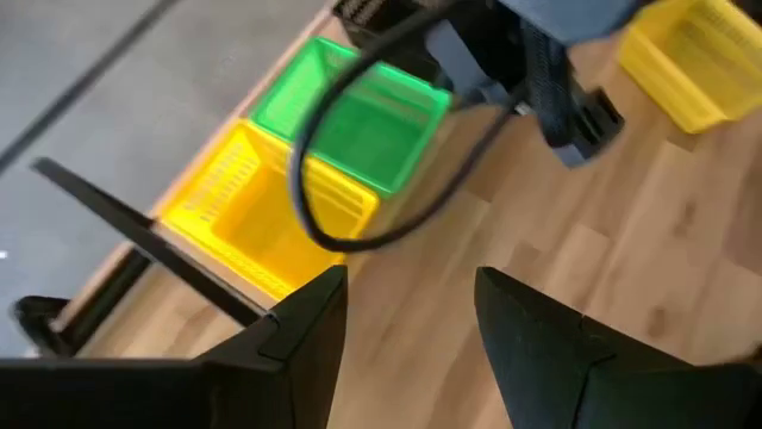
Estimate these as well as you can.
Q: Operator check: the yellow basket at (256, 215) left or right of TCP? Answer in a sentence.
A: The yellow basket at (256, 215) is positioned to the gripper's left.
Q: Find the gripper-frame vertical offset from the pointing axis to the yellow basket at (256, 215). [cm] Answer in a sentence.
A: In the tool frame, the vertical correction needed to align with the yellow basket at (256, 215) is 7.2 centimetres down.
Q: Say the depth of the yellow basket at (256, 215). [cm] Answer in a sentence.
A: The photo places the yellow basket at (256, 215) at a depth of 38.3 centimetres.
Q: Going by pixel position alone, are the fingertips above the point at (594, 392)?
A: Yes.
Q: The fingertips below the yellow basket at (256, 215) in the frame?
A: Yes.
